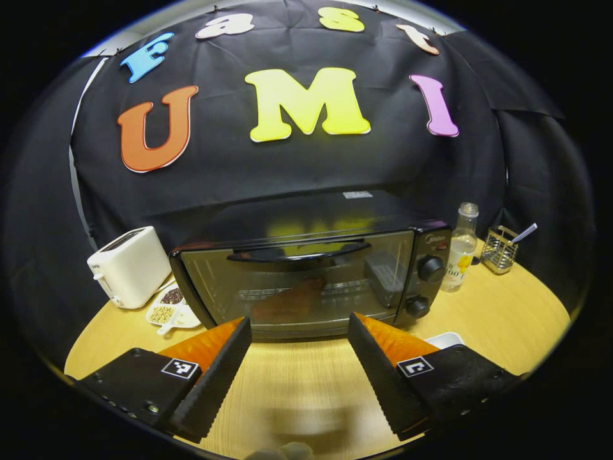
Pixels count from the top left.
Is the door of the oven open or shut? The door of the oven is shut.
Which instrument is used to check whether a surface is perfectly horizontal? A spirit level
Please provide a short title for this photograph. Robot gripper facing a countertop oven
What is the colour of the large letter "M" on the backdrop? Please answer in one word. Yellow
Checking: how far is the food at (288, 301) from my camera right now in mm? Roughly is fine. roughly 225 millimeters
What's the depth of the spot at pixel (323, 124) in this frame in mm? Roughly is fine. roughly 472 millimeters
